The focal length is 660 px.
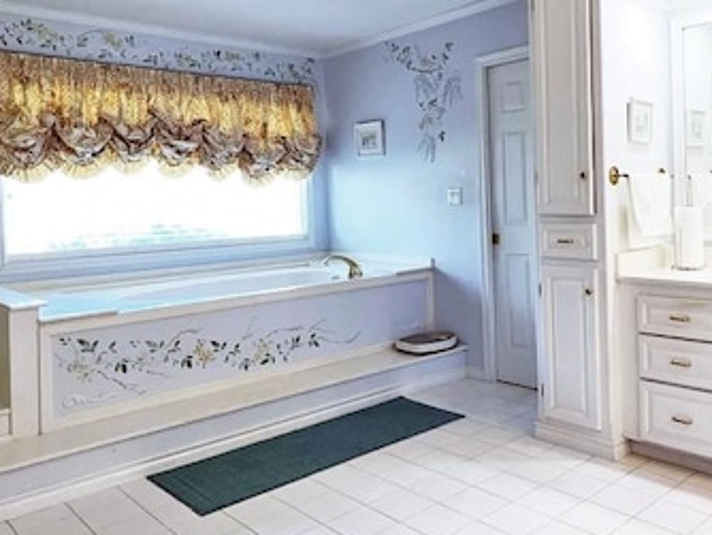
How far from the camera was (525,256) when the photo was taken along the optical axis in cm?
397

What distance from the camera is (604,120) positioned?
2.73 m

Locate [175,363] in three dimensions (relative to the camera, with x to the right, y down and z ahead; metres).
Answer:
(-0.89, 0.47, 3.54)

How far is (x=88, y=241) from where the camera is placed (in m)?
4.37

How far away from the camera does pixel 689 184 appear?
3006 mm

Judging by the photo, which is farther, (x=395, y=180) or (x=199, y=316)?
(x=395, y=180)

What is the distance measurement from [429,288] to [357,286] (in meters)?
0.63

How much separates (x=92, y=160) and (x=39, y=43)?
75 cm

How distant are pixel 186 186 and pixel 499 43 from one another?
235cm

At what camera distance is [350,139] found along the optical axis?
16.5ft

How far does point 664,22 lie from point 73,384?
3280 mm

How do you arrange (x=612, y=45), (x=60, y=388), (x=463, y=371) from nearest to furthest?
(x=612, y=45) → (x=60, y=388) → (x=463, y=371)

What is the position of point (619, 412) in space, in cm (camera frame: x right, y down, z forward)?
(118, 64, 292)

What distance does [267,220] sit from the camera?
16.8 ft

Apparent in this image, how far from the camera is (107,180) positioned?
14.5 feet

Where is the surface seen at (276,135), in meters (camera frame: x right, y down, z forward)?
(-0.57, -0.99, 4.92)

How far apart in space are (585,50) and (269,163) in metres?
2.73

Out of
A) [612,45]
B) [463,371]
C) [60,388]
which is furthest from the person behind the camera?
[463,371]

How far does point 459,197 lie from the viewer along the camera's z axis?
4256 millimetres

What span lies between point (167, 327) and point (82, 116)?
1571 mm

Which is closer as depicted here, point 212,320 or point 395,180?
point 212,320

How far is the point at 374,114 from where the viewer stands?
189 inches

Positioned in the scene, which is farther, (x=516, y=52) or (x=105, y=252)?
(x=105, y=252)
